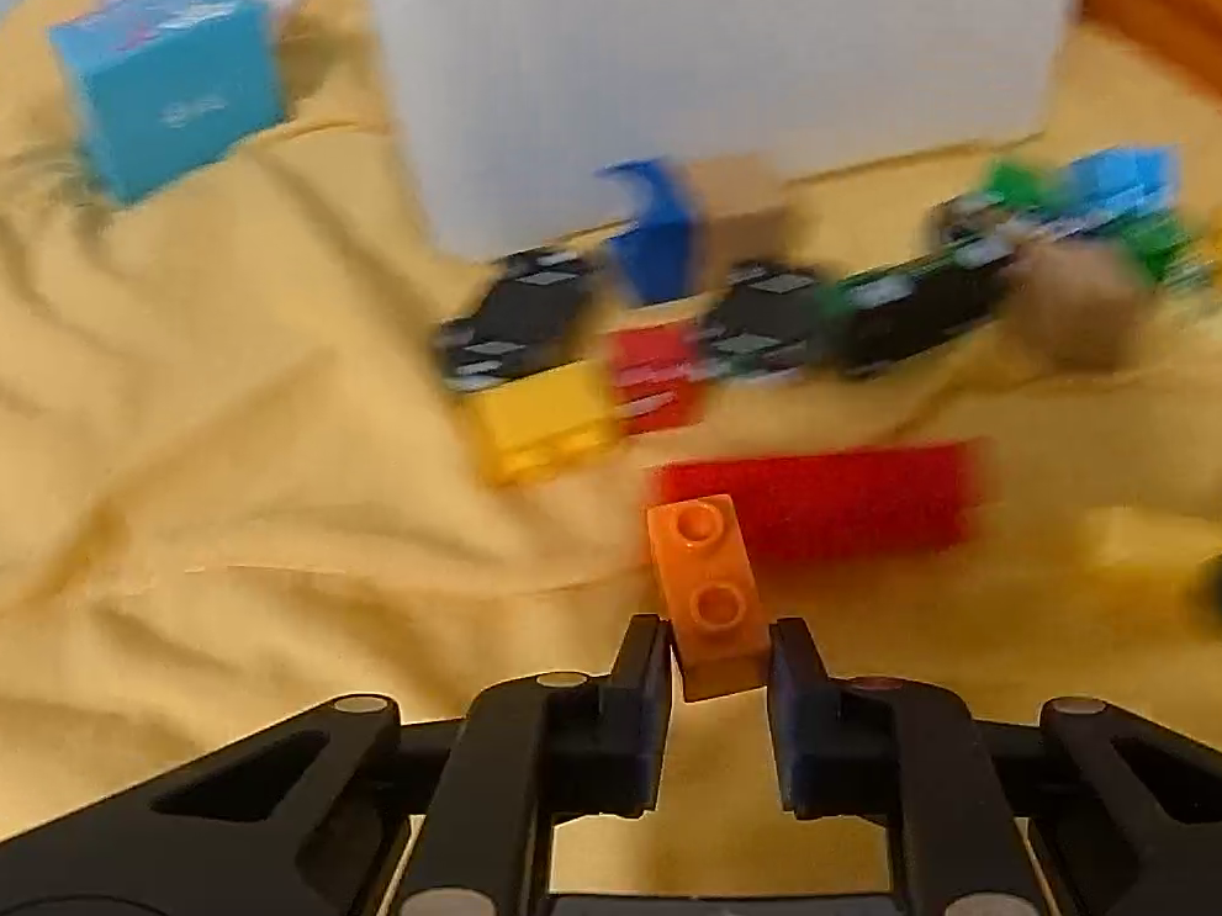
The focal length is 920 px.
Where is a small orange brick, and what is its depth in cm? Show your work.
Location: (707, 582)
Edges: (684, 500), (736, 693)
Span in pixels = √((736 - 684)² + (693 - 500)²) = 200 px
Actual span ≈ 3.3 cm
Distance from the camera = focal length × actual span / span in pixels = 920 × 3.3 / 200 = 15.2 cm
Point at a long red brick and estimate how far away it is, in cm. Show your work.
Location: (830, 502)
Edges: (814, 454), (823, 567)
Span in pixels = √((823 - 814)² + (567 - 454)²) = 113 px
Actual span ≈ 2.4 cm
Distance from the camera = focal length × actual span / span in pixels = 920 × 2.4 / 113 = 19.5 cm
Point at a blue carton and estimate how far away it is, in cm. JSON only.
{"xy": [169, 101], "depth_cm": 28.4}
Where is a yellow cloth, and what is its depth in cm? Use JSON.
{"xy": [101, 483], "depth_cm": 19.6}
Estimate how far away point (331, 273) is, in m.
0.246
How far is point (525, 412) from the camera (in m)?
0.215
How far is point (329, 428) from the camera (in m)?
0.219
